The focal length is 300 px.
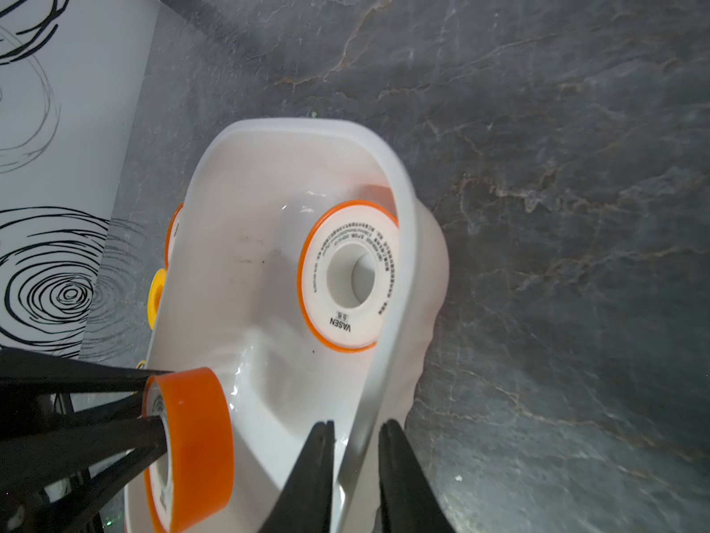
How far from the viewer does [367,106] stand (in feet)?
0.62

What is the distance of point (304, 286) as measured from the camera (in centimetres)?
16.9

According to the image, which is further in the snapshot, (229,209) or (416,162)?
(229,209)

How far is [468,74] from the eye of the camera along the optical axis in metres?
0.15

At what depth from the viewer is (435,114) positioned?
160 mm

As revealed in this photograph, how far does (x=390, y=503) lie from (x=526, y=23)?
0.18 metres

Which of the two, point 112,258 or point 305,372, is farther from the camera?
point 112,258

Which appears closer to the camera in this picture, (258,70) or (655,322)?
(655,322)

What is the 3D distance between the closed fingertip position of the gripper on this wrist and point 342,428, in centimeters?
8.6

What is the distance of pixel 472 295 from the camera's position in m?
0.14

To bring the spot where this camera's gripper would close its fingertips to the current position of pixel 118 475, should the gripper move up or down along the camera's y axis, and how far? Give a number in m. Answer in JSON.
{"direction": "down", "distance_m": 0.045}

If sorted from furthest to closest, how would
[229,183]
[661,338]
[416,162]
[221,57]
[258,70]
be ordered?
[221,57] > [258,70] > [229,183] > [416,162] > [661,338]

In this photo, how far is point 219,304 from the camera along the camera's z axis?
8.37 inches

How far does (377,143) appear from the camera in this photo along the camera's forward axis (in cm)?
10.0

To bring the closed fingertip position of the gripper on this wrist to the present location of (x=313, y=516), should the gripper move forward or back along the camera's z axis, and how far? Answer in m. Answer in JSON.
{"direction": "back", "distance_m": 0.035}

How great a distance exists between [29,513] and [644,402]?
9.36 inches

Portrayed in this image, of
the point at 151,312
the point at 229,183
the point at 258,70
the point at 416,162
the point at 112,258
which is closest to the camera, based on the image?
the point at 416,162

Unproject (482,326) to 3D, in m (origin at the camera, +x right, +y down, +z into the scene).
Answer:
(0.058, 0.025, 0.135)

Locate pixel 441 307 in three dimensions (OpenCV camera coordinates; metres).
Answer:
(0.042, 0.019, 0.148)

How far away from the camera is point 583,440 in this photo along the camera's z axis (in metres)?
0.11

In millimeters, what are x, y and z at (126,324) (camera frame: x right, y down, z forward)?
(-314, 74, 409)

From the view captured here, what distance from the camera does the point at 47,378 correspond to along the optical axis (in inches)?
5.56

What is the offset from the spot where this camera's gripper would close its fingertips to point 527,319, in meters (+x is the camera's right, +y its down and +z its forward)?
(0.072, -0.030, 0.030)

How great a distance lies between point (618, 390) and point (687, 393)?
0.056 feet

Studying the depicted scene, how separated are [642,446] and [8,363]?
0.26 meters

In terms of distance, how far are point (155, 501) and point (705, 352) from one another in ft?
0.77

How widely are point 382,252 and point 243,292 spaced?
0.423ft
